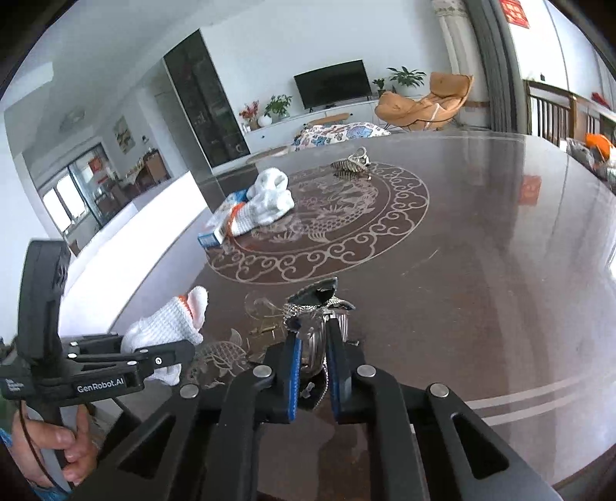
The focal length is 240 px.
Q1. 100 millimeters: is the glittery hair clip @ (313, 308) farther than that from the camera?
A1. Yes.

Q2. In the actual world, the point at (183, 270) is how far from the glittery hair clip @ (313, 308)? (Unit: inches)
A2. Roughly 11.2 inches.

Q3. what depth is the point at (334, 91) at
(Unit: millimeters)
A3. Roughly 2329 millimeters.

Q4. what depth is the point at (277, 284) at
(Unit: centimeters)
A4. Roughly 24.6 centimeters.

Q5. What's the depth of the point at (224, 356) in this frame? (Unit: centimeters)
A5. Roughly 19.5 centimeters.

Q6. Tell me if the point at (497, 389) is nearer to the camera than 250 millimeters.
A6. Yes.

